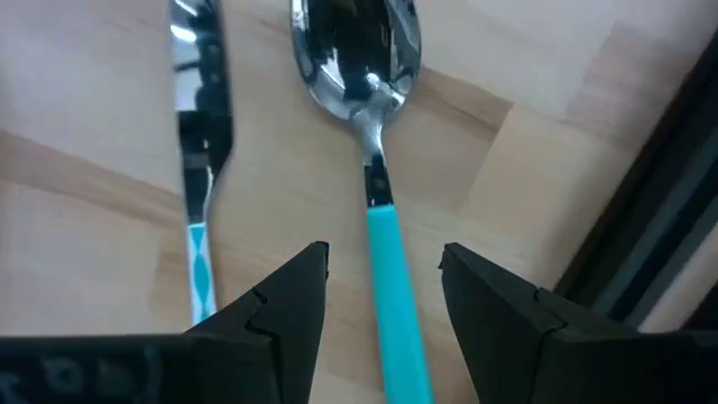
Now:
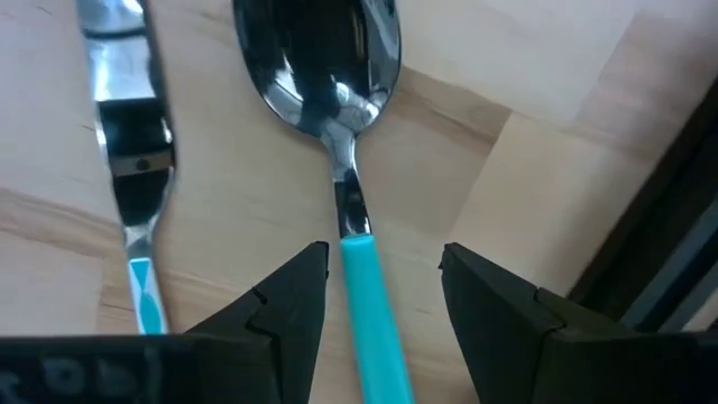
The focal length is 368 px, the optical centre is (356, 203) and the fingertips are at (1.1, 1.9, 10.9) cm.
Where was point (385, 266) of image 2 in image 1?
[405, 239]
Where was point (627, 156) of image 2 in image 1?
[613, 145]
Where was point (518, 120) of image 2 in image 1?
[518, 112]
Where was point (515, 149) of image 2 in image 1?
[515, 139]
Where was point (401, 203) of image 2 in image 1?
[419, 182]
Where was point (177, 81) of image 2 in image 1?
[238, 78]
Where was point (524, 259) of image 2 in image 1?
[525, 242]
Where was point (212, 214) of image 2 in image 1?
[259, 189]
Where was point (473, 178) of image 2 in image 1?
[480, 162]
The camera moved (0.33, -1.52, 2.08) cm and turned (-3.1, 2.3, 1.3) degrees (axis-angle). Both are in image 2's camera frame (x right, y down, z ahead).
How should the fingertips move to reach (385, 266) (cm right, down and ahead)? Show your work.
Same point in image 1: (405, 239)
Lens distortion: small
Without the rotation = (405, 239) rotated by (3.1, -2.3, -1.3) degrees = (390, 218)
Disparity in y = 218 - 266 = -48 px
Pixels from centre = 218 - 203 = 15 px
Depth = (focal length * move down - pixels from centre * move ahead) / disparity = (368 * (-1.52) - 15 * 2.08) / (-48) = (-559.36 - 31.2) / (-48) = -590.56 / (-48) = 12.3 cm
Right of the camera = (x - centre x) * depth / focal length = (385 - 356) * 12.3 / 368 = 1.0 cm
Down from the camera = (y - centre y) * depth / focal length = (266 - 203) * 12.3 / 368 = 2.1 cm
From the fingertips = (right, down, depth) - fingertips = (1.0, 2.1, 12.3) - (1.1, 1.9, 10.9) = (-0.1, 0.2, 1.4) cm
Would the fingertips close on that exact spot? maybe
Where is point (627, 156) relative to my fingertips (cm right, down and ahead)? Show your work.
Same point in image 1: (613, 145)
Lens distortion: small
Without the rotation = (613, 145) rotated by (3.1, -2.3, -1.3) degrees = (593, 121)
Disparity in y = 121 - 156 = -35 px
Pixels from centre = 121 - 203 = -82 px
Depth = (focal length * move down - pixels from centre * move ahead) / disparity = (368 * (-1.52) - (-82) * 2.08) / (-35) = (-559.36 - (-170.56)) / (-35) = -388.8 / (-35) = 11.1 cm
Right of the camera = (x - centre x) * depth / focal length = (627 - 356) * 11.1 / 368 = 8.2 cm
Down from the camera = (y - centre y) * depth / focal length = (156 - 203) * 11.1 / 368 = -1.4 cm
From the fingertips = (right, down, depth) - fingertips = (8.2, -1.4, 11.1) - (1.1, 1.9, 10.9) = (7.1, -3.3, 0.2) cm
Would the fingertips close on that exact spot? no
